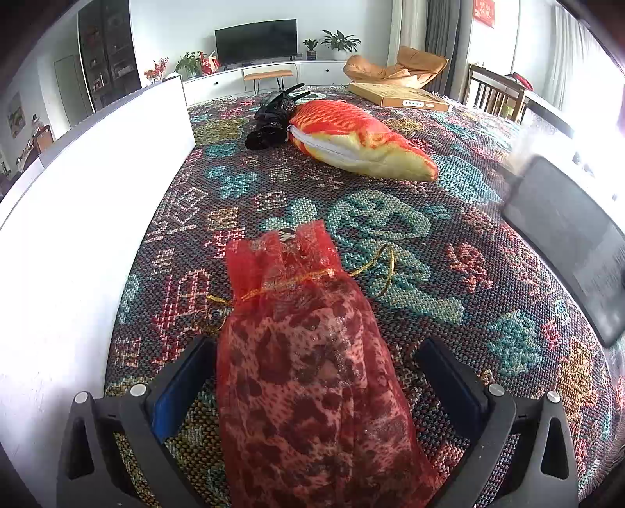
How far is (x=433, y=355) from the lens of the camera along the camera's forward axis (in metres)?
0.090

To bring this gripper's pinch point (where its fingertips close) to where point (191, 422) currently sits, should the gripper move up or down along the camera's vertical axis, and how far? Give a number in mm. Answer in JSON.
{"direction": "down", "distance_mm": 38}

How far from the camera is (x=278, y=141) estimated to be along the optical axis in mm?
222

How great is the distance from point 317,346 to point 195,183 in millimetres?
193

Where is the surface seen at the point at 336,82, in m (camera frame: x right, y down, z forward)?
(0.217, -2.019, 2.033)

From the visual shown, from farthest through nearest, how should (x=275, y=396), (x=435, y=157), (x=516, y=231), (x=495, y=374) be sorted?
(x=435, y=157) → (x=516, y=231) → (x=495, y=374) → (x=275, y=396)

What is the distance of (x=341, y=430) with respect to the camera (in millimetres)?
60

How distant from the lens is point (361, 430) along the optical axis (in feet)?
0.199

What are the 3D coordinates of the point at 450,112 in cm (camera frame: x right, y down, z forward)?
(28.6, -33.3, 37.4)

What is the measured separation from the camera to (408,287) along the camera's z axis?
5.12 inches

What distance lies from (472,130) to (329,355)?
1.444 ft

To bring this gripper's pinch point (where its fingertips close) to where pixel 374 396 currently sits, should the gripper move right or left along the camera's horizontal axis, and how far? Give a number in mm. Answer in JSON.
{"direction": "right", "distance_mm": 19}

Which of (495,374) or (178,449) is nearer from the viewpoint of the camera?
(178,449)

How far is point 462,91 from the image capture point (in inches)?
61.35

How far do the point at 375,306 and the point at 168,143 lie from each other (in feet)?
0.770

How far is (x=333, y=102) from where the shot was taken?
19.6 centimetres

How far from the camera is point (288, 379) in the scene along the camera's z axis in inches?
2.69

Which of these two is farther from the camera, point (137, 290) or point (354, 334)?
point (137, 290)

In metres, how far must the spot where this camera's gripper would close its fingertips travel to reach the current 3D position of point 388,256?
0.063

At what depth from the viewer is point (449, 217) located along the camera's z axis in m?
0.168

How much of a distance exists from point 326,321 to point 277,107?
22.6cm

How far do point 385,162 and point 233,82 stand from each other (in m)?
2.686

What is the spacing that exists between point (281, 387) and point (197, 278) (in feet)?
0.310

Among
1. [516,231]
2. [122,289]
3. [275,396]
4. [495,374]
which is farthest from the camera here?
[516,231]

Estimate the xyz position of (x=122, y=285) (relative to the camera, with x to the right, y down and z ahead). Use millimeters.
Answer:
(-131, 11, 124)

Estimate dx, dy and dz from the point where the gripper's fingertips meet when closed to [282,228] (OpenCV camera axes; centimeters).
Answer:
(-2.2, -6.1, 2.4)
